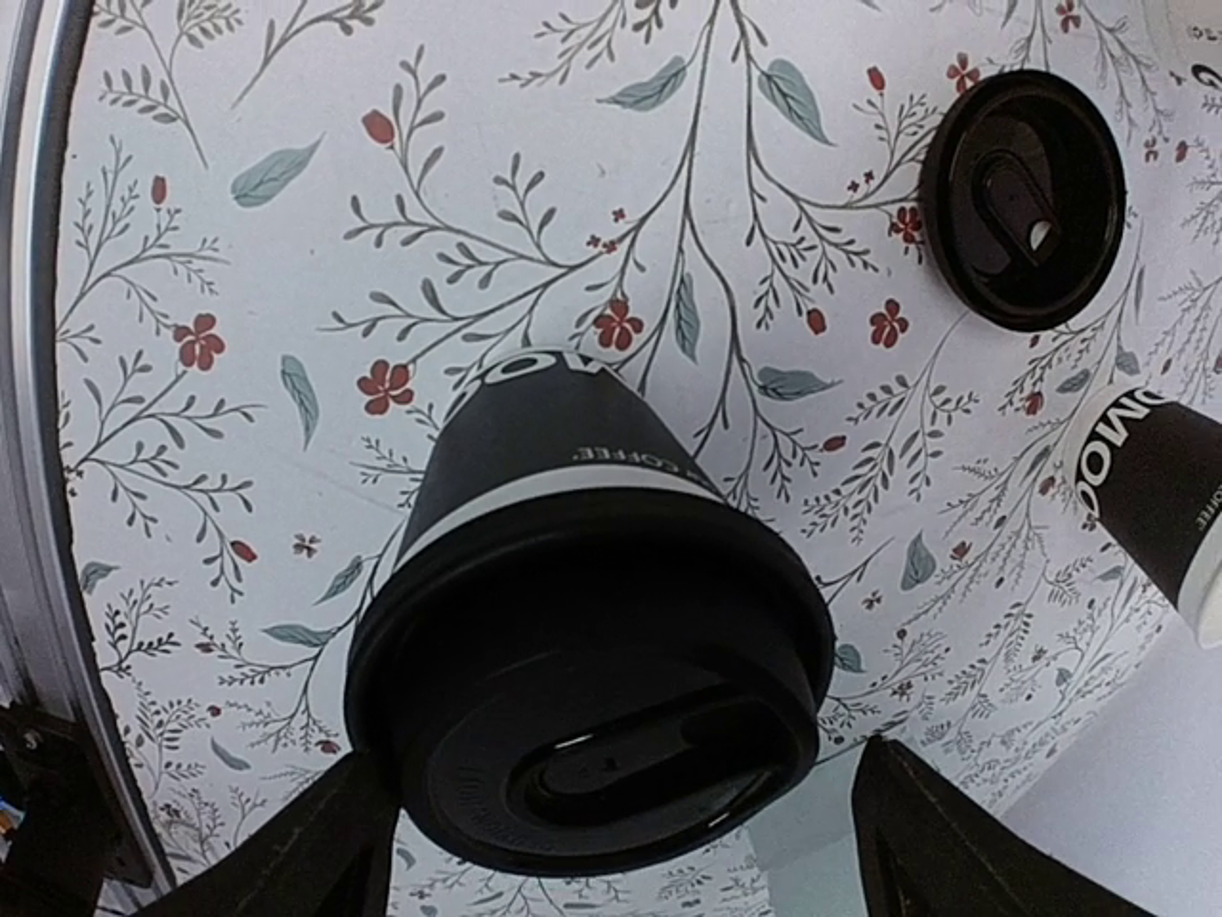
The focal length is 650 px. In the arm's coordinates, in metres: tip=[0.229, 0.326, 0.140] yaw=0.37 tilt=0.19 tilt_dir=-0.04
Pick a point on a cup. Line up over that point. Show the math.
Cup: pixel (1142, 457)
Where the gripper would land: (617, 764)
Gap right in the picture: about 0.237 m
Gap up in the picture: about -0.017 m (measured in the arm's xy plane; from this camera angle, the point appears above the landing spot)
Picture right, in the arm's axes = (cos(yaw), sin(yaw)) = (cos(0.37), sin(0.37)) = (0.932, 0.362)
Picture up, in the arm's axes = (-sin(yaw), cos(yaw)) = (-0.362, 0.932)
Move = gap right * picture right + gap up * picture up = 0.237 * (0.932, 0.362) + (-0.017) * (-0.362, 0.932) = (0.227, 0.070) m
Goal = tip + move = (0.229, 0.326) + (0.227, 0.070) = (0.456, 0.396) m
Distance to move = sqrt(0.227^2 + 0.070^2) = 0.238 m
Lined up before the move (within 0.02 m)? 0.238 >= 0.02, so no
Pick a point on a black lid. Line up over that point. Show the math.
Black lid: pixel (1020, 172)
Where the gripper would land: (617, 764)
Gap right in the picture: about 0.168 m
Gap up in the picture: about 0.084 m
Picture right, in the arm's axes = (cos(yaw), sin(yaw)) = (cos(0.37), sin(0.37)) = (0.932, 0.362)
Picture up, in the arm's axes = (-sin(yaw), cos(yaw)) = (-0.362, 0.932)
Move = gap right * picture right + gap up * picture up = 0.168 * (0.932, 0.362) + 0.084 * (-0.362, 0.932) = (0.126, 0.139) m
Goal = tip + move = (0.229, 0.326) + (0.126, 0.139) = (0.355, 0.465) m
Distance to move = sqrt(0.126^2 + 0.139^2) = 0.188 m
Lined up before the move (within 0.02 m)? 0.188 >= 0.02, so no
